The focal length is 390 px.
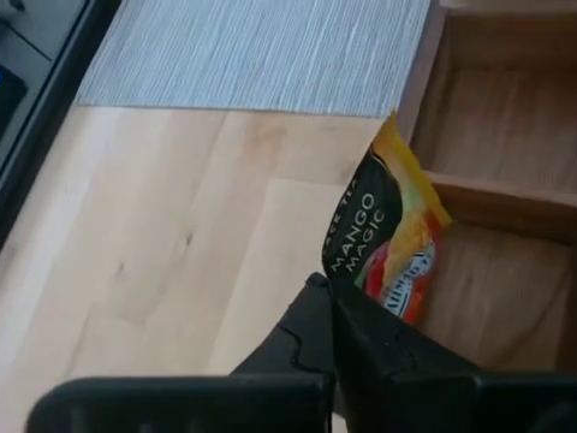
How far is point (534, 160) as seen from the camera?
6.52 inches

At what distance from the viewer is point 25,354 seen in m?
0.245

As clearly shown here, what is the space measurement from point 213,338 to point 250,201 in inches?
2.99

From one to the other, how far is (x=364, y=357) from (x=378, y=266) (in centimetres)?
5.1

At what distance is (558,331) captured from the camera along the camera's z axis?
0.143 metres

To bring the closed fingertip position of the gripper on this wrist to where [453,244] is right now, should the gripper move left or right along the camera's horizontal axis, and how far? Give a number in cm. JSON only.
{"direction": "right", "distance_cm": 6.1}

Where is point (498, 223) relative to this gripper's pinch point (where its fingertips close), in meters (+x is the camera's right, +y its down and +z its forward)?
(0.073, -0.017, 0.043)

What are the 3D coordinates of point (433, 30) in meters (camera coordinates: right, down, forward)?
(0.058, -0.075, 0.156)

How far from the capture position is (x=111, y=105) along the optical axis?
0.297 m

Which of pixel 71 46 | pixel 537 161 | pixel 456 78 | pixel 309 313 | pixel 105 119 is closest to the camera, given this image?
pixel 309 313

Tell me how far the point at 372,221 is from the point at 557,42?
113 mm

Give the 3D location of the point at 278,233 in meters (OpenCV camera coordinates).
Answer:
(-0.005, 0.009, 0.206)

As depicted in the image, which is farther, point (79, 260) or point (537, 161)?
point (79, 260)

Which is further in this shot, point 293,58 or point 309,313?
point 293,58

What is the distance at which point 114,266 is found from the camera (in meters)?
0.242

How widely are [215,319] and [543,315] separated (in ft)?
0.483

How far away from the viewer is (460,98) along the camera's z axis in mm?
187

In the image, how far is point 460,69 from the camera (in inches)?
7.25

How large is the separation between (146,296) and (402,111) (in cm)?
17.1

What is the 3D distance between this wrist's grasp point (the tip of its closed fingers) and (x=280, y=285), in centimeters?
8.9

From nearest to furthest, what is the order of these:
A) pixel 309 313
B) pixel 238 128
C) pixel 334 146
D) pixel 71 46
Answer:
1. pixel 309 313
2. pixel 334 146
3. pixel 238 128
4. pixel 71 46

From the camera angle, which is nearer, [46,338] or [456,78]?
[456,78]

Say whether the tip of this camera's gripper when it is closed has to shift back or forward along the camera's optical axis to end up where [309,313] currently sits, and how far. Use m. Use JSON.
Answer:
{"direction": "back", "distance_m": 0.029}

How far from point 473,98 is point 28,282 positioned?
29.9 cm

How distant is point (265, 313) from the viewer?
0.194 m

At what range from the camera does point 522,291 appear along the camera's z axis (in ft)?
0.497

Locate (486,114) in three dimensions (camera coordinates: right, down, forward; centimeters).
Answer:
(9.2, -4.7, 18.0)
